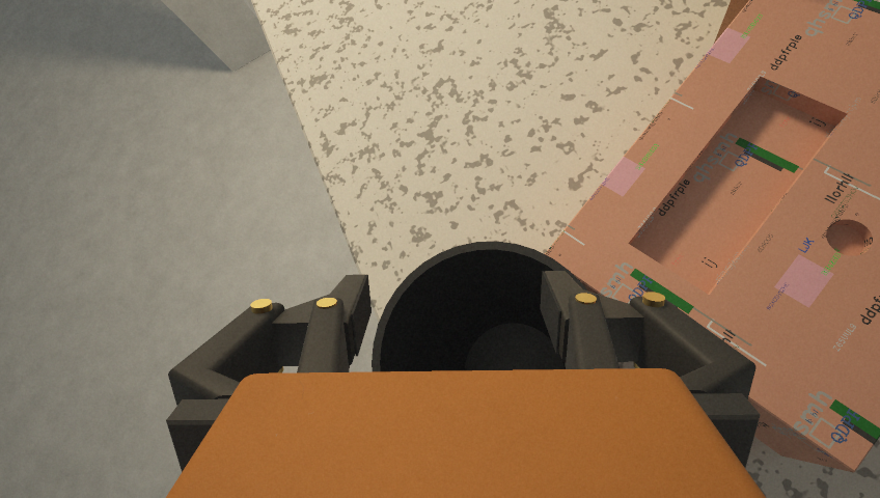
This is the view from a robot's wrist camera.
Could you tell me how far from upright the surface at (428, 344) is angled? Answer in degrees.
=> Approximately 8°.
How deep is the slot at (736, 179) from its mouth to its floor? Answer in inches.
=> Approximately 0.3 inches.
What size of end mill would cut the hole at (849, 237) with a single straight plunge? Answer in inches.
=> Approximately 0.5 inches.
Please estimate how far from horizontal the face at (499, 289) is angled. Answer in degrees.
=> Approximately 82°.
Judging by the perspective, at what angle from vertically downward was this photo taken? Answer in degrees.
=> Approximately 23°.
